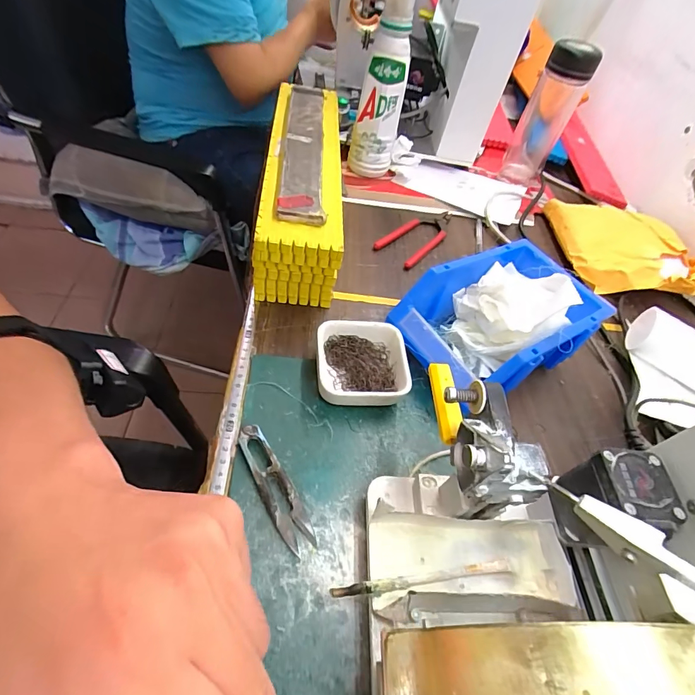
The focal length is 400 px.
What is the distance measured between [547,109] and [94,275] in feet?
4.874

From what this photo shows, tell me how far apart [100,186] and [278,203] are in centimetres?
53.1

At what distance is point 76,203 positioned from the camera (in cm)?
75.9

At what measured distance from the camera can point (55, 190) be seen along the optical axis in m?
0.738

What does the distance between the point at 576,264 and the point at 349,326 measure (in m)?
0.341

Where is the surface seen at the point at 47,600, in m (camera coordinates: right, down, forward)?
(-0.090, 0.076, 0.119)

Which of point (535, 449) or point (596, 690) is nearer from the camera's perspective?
point (596, 690)

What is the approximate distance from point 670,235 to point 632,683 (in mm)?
648

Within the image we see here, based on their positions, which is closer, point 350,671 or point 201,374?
point 350,671

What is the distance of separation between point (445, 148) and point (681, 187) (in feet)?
1.190

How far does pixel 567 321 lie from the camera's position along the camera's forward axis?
360 mm

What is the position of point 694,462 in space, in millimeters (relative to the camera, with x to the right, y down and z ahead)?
(207, 69, 236)

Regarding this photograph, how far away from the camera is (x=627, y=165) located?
699mm

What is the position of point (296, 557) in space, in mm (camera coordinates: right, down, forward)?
(-36, 146, 275)

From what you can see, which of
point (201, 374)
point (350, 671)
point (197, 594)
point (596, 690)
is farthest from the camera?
point (201, 374)

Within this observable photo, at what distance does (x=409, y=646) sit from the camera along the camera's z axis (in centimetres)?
13.6

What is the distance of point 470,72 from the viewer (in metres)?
0.522

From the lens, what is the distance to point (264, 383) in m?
0.354

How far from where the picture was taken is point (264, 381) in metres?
0.355

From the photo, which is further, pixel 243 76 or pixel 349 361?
pixel 243 76

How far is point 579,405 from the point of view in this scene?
412 mm

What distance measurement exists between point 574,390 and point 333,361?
0.855 feet

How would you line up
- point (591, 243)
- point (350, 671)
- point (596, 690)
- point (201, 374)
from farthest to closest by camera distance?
point (201, 374)
point (591, 243)
point (350, 671)
point (596, 690)
